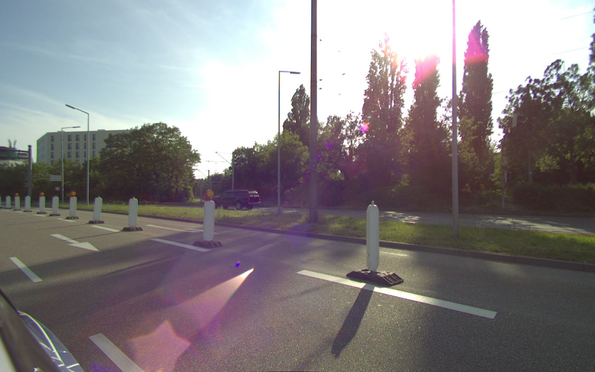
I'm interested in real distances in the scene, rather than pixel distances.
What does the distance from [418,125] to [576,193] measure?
487 inches

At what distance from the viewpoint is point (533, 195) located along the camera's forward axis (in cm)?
2247

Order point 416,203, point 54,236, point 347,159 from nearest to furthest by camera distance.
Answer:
point 54,236, point 416,203, point 347,159

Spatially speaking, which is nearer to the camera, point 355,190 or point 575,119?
point 575,119

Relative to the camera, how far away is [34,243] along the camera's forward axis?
922 centimetres

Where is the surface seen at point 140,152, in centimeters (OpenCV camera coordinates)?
(-2258, -457, 4570)

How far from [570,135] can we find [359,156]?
1705 centimetres

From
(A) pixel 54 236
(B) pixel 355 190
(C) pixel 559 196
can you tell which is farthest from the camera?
(B) pixel 355 190

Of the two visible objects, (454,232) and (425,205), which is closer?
(454,232)

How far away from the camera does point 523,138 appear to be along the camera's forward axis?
21.9 m

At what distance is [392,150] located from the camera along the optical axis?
29136 millimetres

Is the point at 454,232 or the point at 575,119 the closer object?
the point at 454,232

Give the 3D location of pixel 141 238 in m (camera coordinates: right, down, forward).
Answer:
(-4.82, 1.65, 9.83)

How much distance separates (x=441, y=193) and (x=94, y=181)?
60221 millimetres

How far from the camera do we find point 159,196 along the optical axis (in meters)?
47.9

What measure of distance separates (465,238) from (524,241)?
121 centimetres

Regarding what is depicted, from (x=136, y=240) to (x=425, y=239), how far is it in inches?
326

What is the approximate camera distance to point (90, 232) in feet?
37.7

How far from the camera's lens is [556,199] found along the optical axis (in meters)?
21.6

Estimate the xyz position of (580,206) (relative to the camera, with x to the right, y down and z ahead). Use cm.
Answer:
(1931, 143, 2077)

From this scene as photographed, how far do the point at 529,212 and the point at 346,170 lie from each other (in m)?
19.3

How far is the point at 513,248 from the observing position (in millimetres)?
6496

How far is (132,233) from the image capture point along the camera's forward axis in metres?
11.1
